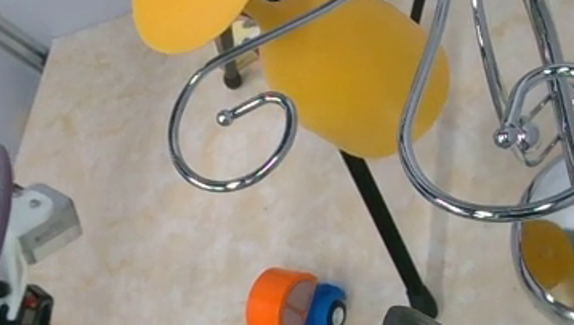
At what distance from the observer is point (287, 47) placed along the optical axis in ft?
1.12

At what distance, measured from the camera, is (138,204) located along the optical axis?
0.77m

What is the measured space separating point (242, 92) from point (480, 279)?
1.097ft

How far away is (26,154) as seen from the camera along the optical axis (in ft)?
3.08

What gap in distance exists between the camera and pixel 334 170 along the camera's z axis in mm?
640

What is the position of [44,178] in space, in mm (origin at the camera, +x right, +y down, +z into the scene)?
(-324, 21, 892)

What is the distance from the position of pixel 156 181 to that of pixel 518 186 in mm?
387

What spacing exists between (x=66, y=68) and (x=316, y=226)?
52.7 centimetres

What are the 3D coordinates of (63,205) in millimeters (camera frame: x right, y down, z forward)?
(-127, 24, 382)

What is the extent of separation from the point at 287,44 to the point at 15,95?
2.646ft

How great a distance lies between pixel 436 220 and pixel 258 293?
6.02 inches

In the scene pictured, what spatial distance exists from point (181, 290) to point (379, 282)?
0.21 metres

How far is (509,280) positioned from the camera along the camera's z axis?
1.684 feet

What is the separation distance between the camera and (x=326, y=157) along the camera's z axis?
2.137ft

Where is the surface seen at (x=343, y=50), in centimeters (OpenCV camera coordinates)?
(2.6, -5.3, 34.6)

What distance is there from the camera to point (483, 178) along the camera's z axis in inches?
22.05

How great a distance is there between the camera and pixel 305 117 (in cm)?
37.0

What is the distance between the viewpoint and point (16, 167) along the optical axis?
941 millimetres
